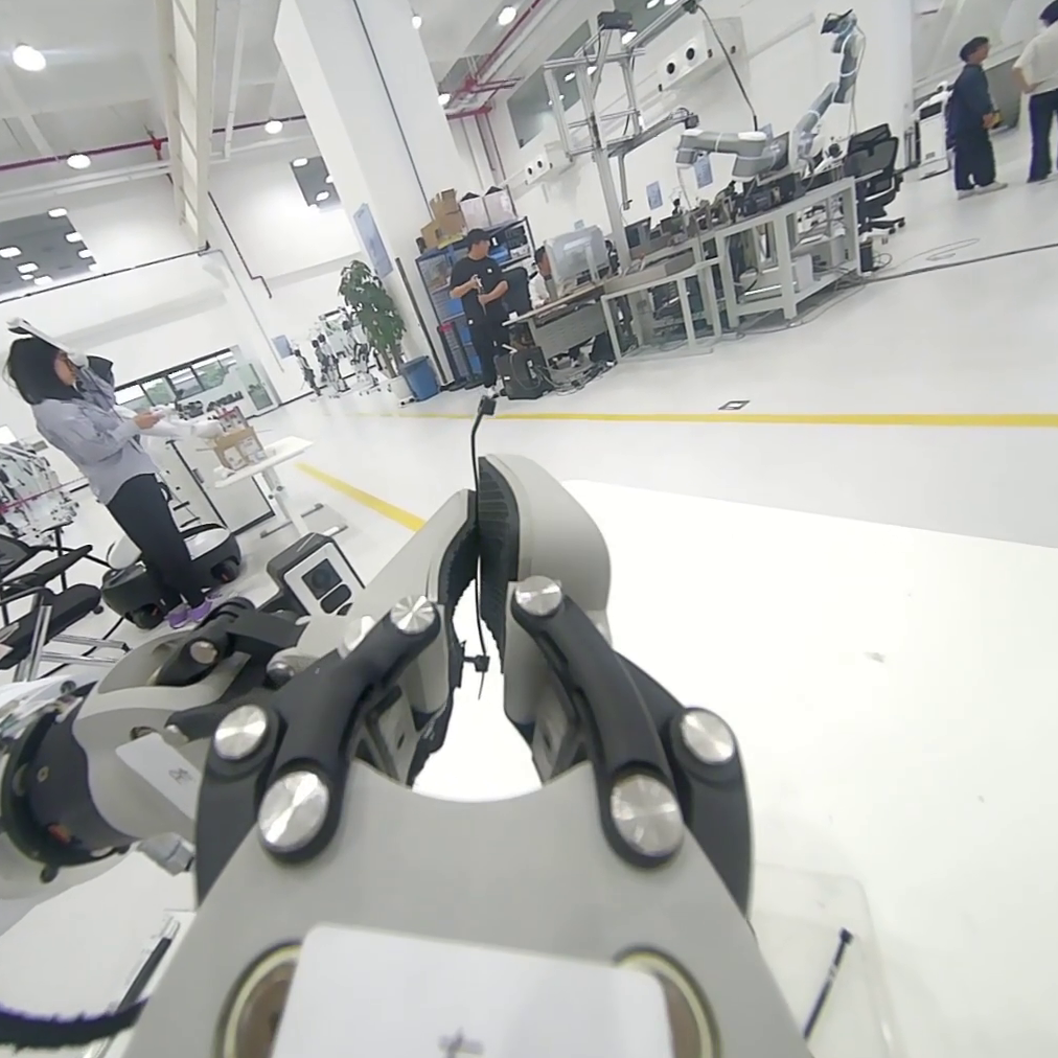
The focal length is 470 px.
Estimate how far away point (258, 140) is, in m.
6.157
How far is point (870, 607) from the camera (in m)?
0.392
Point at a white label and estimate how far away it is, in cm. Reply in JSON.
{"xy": [374, 999], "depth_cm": 4.3}
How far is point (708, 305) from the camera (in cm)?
372.8
